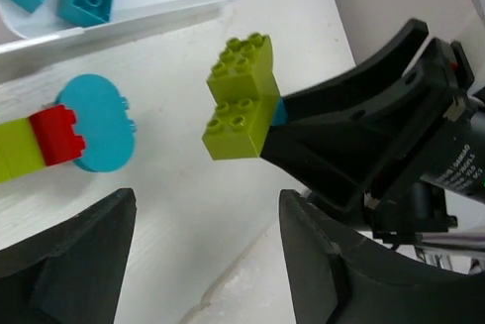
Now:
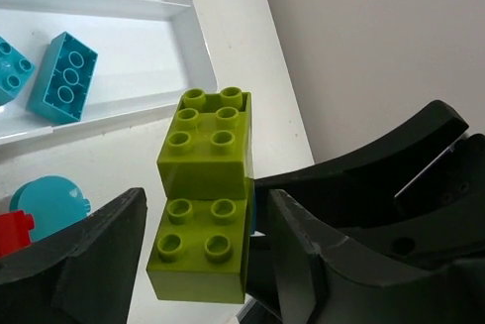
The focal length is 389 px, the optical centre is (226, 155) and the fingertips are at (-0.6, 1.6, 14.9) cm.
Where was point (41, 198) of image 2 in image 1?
[80, 95]
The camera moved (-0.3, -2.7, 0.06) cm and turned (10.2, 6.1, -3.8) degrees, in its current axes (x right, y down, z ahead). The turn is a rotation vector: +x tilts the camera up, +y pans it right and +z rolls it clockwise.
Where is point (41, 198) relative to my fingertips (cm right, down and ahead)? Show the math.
In image 1: (80, 95)
Lens distortion: small
Corrected for the turn = (80, 95) rotated by (-10.2, -6.1, 3.8) degrees = (35, 152)
Parallax in y = 152 - 198 = -46 px
Pixels from centre = 152 - 155 = -3 px
Depth = (focal length * move down - pixels from centre * move ahead) / parallax = (389 * (-2.7) - (-3) * 0.06) / (-46) = (-1050.3 - (-0.18)) / (-46) = -1050.12 / (-46) = 22.8 cm
Right of the camera ≈ -11.0 cm
Down from the camera ≈ 2.6 cm
Offset = (right, down, depth) - fingertips = (-11.0, 2.6, 22.8) - (-0.6, 1.6, 14.9) = (-10.4, 1.0, 7.9) cm
Would the fingertips close on that exact spot? no
